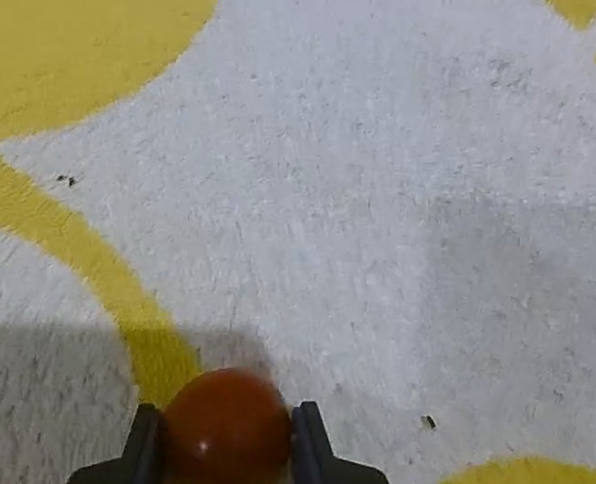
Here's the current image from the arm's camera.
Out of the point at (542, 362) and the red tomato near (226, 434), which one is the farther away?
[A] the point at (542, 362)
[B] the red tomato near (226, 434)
A
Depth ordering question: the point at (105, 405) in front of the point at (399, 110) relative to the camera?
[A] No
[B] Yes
B
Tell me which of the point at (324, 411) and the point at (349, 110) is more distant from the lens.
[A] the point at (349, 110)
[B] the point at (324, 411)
A
